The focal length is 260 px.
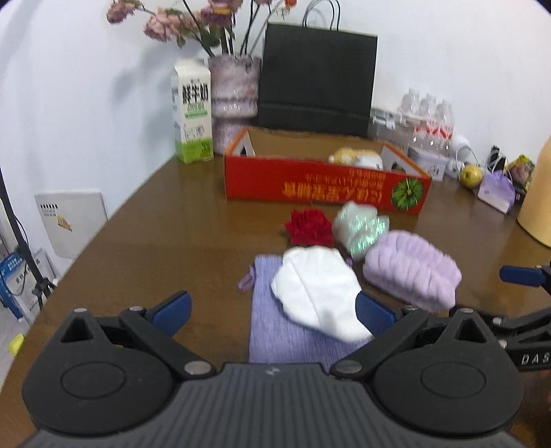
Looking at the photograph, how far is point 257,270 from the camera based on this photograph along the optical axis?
9.77 inches

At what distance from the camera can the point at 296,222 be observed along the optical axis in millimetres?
295

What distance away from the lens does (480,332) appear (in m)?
0.064

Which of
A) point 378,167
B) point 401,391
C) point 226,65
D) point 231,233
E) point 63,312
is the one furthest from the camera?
point 226,65

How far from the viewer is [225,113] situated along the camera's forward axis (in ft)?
1.700

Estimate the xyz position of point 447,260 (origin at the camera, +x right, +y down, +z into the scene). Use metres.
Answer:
(0.175, 0.031, 0.215)

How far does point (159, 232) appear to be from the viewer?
1.014 ft

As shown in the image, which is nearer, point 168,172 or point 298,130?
point 168,172

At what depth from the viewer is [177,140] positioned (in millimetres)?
533

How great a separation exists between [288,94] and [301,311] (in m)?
0.487

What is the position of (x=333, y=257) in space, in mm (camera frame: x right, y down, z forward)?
(58, 28, 245)

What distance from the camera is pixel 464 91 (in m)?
0.552

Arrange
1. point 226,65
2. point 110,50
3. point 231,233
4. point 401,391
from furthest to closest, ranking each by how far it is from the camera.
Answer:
point 110,50 → point 226,65 → point 231,233 → point 401,391

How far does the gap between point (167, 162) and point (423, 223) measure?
53.3cm

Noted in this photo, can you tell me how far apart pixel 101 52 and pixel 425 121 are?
926mm

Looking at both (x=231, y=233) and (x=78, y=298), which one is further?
(x=231, y=233)

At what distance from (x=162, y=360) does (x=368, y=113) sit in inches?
23.58

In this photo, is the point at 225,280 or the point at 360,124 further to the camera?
the point at 360,124

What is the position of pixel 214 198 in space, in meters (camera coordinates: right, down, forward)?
(-0.093, -0.049, 0.396)

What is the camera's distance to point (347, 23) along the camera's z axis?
0.493 m

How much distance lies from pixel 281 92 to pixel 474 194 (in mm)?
563

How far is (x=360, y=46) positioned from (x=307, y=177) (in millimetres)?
364

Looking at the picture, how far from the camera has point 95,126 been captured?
24.67 inches
